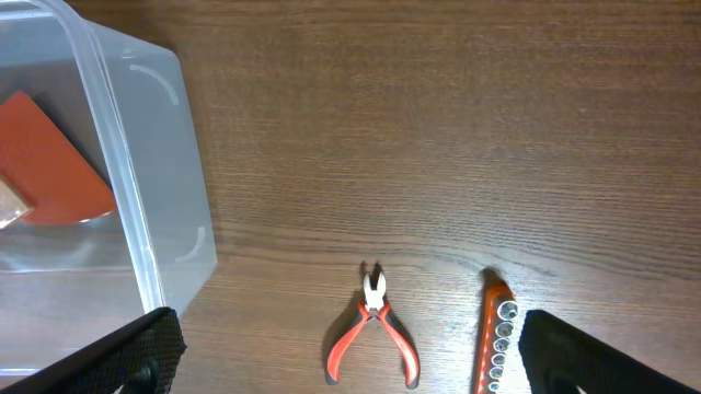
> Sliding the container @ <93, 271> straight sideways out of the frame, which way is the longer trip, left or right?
Right.
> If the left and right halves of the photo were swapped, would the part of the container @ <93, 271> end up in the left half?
No.
